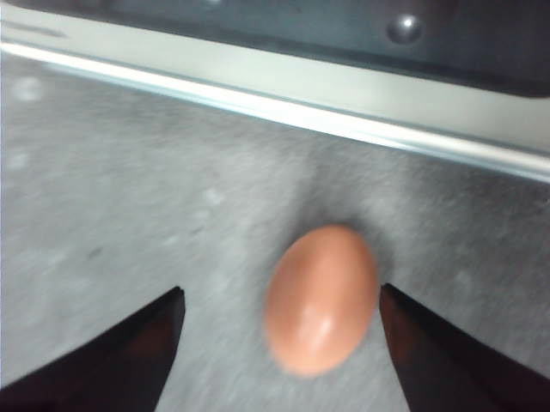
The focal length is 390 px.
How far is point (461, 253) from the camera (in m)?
0.176
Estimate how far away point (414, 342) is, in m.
0.096
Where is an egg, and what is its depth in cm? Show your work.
Pixel: (321, 299)
Edge pixels: (293, 373), (347, 227)
Apparent span = √((347 − 293)² + (373 − 227)²) = 156 px
Real span ≈ 6.2 cm
Depth = focal length × real span ÷ apparent span = 390 × 6.2 ÷ 156 = 15.5 cm
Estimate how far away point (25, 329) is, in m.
0.205
